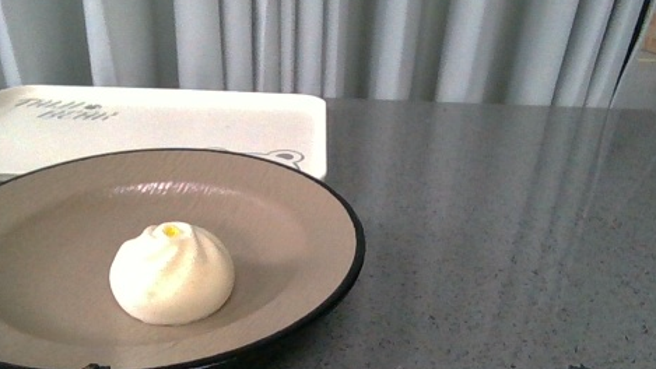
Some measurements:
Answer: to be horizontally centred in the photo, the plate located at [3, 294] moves right.
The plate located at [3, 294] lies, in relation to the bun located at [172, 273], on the left side of it in the image.
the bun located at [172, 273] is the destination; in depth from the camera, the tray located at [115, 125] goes closer
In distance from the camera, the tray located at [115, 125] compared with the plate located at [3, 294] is farther.
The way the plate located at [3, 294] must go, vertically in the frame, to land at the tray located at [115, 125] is up.
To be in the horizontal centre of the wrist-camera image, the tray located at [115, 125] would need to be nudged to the right.
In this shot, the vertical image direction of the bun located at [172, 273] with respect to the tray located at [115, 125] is down.
